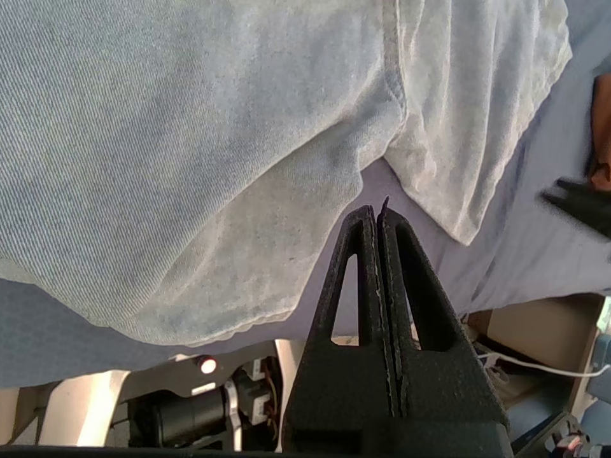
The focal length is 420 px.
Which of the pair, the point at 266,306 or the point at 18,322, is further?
the point at 266,306

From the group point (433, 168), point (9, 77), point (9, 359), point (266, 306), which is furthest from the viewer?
point (433, 168)

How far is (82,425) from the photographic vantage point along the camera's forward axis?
59.9 cm

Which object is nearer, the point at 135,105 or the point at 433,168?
the point at 135,105

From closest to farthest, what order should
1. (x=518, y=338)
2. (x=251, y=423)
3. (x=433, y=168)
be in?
(x=433, y=168), (x=251, y=423), (x=518, y=338)

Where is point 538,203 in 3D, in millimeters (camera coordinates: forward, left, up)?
(542, -319, 35)

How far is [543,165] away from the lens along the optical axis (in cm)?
52.0

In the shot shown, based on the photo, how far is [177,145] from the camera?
0.780ft

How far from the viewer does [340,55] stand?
0.288 m

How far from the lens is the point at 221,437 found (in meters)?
0.803

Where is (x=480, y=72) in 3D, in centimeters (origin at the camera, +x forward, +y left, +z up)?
(38.4, -16.8, 14.9)

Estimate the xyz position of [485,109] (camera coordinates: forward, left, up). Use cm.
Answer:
(39.9, -17.9, 11.9)

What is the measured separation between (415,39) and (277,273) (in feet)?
0.722

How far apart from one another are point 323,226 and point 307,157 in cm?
5.2

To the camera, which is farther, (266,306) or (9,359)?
(266,306)

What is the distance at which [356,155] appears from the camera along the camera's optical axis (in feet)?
0.928

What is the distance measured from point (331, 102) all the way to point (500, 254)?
14.32 inches

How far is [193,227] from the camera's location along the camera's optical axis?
239 mm

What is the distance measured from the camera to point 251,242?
0.293 metres

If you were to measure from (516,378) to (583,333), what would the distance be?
36.7 cm

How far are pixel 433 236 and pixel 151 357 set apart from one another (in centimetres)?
29.3

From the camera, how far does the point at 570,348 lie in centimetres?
128.8

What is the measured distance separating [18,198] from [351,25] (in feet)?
0.748
